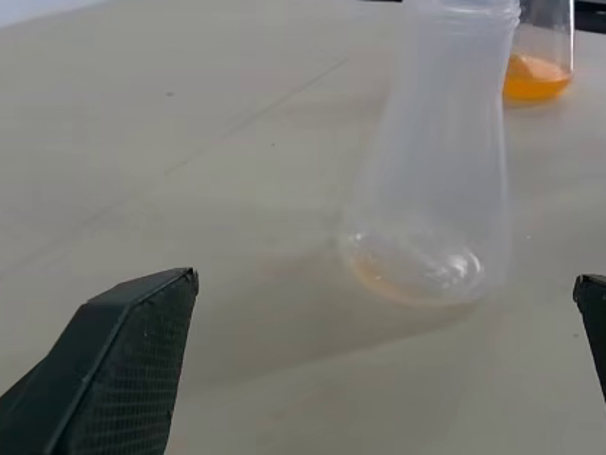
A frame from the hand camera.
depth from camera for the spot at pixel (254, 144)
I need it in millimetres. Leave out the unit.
414
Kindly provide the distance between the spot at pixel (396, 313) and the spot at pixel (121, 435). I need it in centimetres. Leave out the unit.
19.1
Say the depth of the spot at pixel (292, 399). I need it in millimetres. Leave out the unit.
207
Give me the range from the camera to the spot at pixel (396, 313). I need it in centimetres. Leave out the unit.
24.8
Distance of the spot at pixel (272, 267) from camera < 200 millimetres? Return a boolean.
false
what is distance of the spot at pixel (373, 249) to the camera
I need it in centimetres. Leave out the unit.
26.2
